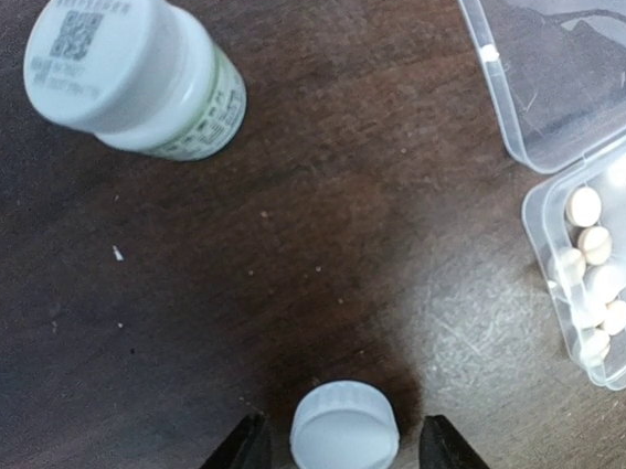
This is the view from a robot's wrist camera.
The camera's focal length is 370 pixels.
1. For the small bottle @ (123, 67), the stationary target, which direction must the white cap @ (346, 432) be moved horizontally in the image?
left
2. In image coordinates, must the white cap @ (346, 432) move up or down to reach the small bottle?
up
3. The white cap @ (346, 432) is the target. Does the small bottle need to go farther from the camera or closer to it to reach it? Answer with one word.
farther
